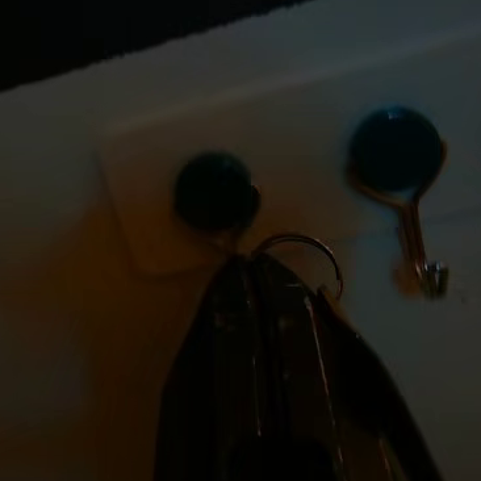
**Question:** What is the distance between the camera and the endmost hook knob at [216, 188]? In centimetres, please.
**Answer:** approx. 14 cm

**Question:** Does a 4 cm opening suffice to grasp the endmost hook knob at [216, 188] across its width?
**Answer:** yes

